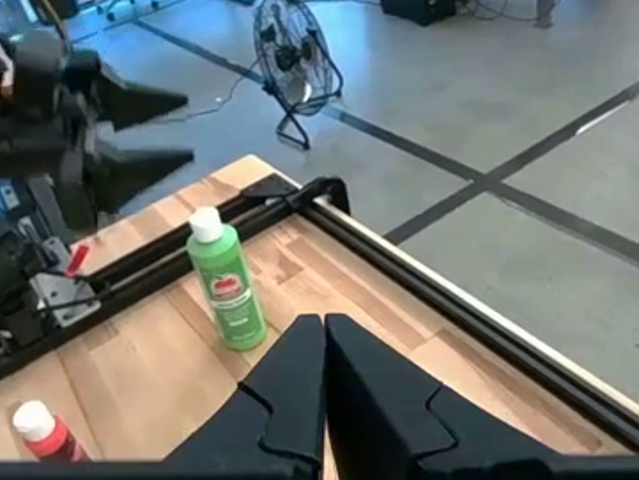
Relative to the camera, point (569, 374) sits at a depth of 51.1 cm.
The camera sees point (22, 252) at a depth of 58.8 cm.
Point (314, 112) lies at roughly 284.3 cm from the camera.
Seen from the camera, point (301, 337) lies at a depth of 9.3 cm.
